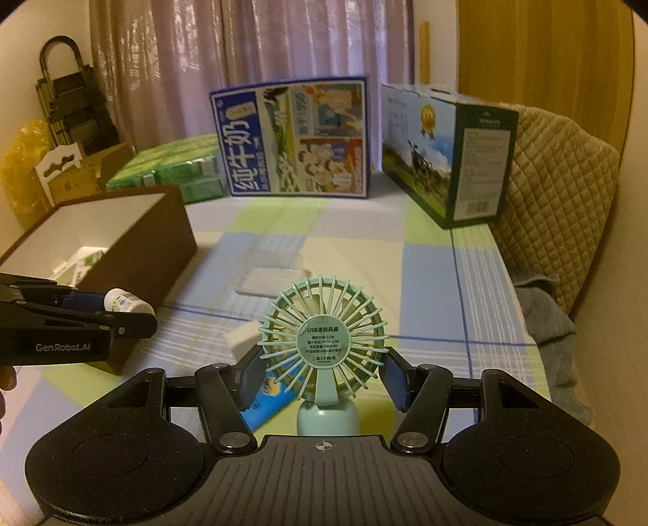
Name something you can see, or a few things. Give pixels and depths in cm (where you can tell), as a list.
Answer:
- quilted chair (567, 194): 50.3 cm
- bottle (126, 302)
- mint-green mini fan (322, 338): 12.0 cm

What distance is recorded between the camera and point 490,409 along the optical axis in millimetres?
62

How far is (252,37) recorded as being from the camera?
110.1cm

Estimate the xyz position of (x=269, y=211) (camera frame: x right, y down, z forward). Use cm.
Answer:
(-9.3, -12.1, 54.0)

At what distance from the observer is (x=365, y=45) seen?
1058 mm

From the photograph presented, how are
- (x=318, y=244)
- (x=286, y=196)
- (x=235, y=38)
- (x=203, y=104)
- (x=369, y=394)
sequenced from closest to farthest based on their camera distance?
(x=369, y=394) → (x=318, y=244) → (x=286, y=196) → (x=235, y=38) → (x=203, y=104)

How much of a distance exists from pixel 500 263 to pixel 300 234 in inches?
12.30

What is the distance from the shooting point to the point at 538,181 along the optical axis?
1.671 ft

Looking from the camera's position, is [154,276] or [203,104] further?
[203,104]

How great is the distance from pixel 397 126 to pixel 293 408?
0.520 metres

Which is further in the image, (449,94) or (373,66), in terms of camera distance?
(373,66)

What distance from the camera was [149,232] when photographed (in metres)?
0.335

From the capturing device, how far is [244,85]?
1.434 ft

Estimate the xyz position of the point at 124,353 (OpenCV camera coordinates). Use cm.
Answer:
(-23.5, 9.2, 29.8)

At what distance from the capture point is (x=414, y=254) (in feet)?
1.368

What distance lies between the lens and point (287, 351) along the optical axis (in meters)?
0.117

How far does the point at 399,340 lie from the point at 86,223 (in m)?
0.597

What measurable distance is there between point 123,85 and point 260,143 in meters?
1.678
